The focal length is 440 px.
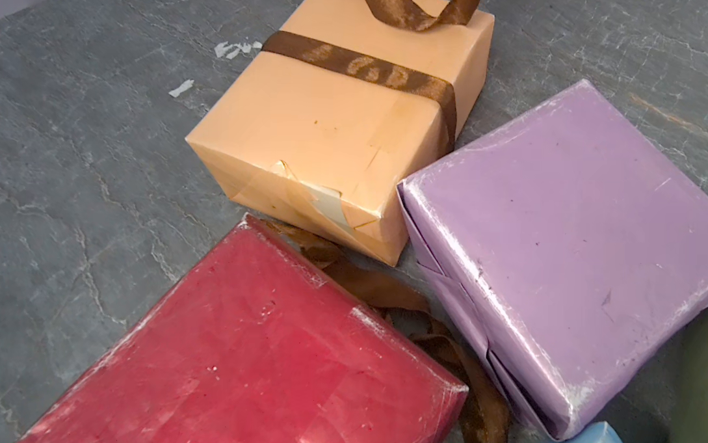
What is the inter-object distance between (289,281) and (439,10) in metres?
0.205

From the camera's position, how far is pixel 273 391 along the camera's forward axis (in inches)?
7.62

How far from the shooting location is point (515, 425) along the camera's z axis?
0.229 metres

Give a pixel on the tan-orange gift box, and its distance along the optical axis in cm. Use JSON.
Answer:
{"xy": [339, 120], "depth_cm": 27.5}

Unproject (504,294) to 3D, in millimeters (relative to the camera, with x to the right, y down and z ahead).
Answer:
(69, 31, 187)

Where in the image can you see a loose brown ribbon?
[442, 356]

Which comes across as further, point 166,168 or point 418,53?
point 166,168

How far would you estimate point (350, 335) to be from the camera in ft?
0.650

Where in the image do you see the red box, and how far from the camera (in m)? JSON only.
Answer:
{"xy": [225, 404], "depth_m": 0.195}

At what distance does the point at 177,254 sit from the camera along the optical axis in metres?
0.327

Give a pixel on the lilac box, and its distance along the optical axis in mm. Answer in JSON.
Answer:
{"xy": [569, 248], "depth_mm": 192}

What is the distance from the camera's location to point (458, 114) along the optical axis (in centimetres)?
30.5

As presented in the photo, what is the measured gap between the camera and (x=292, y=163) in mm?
265

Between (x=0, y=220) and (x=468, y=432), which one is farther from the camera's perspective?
(x=0, y=220)

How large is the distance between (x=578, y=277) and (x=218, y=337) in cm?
16.4

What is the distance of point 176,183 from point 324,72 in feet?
0.451

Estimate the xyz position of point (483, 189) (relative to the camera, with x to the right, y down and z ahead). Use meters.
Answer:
(0.068, -0.016, 0.218)

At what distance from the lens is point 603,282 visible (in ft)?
0.589

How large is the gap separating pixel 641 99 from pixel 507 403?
267 mm

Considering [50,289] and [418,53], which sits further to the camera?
[50,289]

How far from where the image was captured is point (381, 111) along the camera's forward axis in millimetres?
273
